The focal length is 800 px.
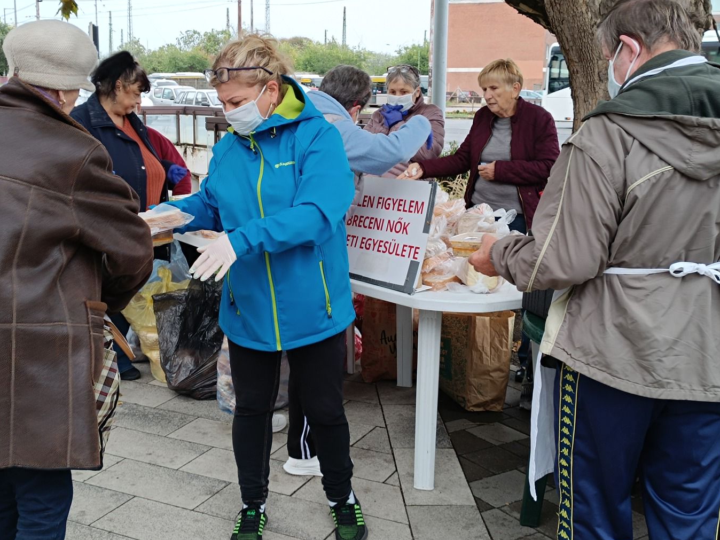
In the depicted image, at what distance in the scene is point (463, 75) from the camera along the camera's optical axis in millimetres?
69231

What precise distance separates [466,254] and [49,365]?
6.96ft

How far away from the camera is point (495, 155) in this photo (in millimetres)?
4853

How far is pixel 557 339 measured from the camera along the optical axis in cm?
227

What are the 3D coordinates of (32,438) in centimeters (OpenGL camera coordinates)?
(-83, -43, -200)

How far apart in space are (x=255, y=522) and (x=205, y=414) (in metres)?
1.42

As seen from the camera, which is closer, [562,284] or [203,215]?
[562,284]

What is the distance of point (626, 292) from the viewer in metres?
2.14

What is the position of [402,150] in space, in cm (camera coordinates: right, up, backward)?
(18, 51, -339)

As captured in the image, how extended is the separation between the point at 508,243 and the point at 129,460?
2.30m

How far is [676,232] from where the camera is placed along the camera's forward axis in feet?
6.83

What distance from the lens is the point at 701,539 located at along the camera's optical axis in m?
2.26

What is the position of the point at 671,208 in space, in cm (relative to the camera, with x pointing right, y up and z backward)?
(78, 16, -207)

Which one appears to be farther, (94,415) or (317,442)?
(317,442)

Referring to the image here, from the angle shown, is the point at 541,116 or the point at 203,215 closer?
the point at 203,215

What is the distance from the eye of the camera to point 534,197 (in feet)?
15.5

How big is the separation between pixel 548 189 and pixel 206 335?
276cm

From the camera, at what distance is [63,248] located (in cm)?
200

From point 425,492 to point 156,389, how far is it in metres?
1.96

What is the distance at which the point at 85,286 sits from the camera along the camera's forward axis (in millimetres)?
2076

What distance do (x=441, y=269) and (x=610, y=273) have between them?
4.43ft

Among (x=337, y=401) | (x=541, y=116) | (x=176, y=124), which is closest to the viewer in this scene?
(x=337, y=401)

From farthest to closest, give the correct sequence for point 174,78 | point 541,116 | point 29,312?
point 174,78
point 541,116
point 29,312
